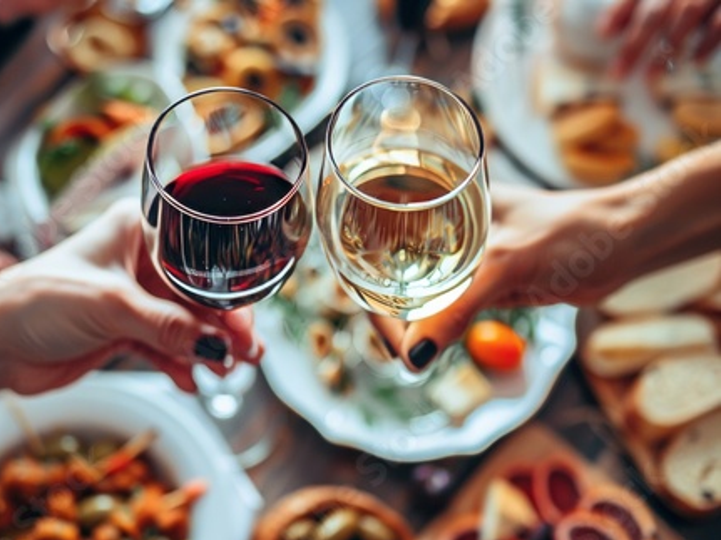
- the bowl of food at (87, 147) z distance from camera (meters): 1.39
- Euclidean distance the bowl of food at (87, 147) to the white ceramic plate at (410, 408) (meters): 0.35
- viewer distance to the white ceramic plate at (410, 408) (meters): 1.28
